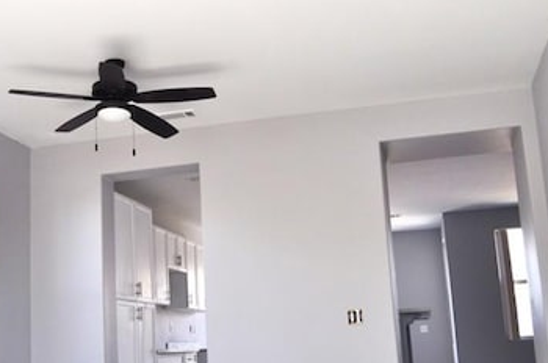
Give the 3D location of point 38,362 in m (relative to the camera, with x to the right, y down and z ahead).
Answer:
(-1.90, 1.46, 5.96)

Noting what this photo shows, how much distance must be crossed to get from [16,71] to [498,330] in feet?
26.1

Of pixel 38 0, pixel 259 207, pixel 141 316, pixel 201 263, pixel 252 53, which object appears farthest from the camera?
pixel 201 263

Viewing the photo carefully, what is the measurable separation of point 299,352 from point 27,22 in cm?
306

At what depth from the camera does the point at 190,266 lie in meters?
9.04

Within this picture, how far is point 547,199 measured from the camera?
17.7ft

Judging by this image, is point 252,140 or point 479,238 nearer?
point 252,140

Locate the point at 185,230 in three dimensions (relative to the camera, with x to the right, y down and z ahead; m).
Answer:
(-1.10, 0.61, 9.32)

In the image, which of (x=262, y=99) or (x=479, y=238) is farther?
(x=479, y=238)

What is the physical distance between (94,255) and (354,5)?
123 inches

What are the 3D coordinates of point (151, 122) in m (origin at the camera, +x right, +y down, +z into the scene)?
(-0.77, -0.37, 4.69)

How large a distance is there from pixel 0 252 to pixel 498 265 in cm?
722

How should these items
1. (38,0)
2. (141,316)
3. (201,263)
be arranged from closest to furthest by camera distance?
1. (38,0)
2. (141,316)
3. (201,263)

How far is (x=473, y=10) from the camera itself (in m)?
4.34

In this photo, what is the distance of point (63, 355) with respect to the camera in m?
5.94

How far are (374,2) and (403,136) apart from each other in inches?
72.4

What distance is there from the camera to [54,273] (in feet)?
20.0

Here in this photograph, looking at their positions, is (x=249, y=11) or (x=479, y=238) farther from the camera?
(x=479, y=238)

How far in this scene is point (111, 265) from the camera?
6251mm

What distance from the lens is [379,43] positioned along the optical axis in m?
4.71

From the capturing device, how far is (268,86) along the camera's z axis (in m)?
5.33

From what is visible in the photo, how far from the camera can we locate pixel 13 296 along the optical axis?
583 centimetres

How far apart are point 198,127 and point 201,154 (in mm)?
221
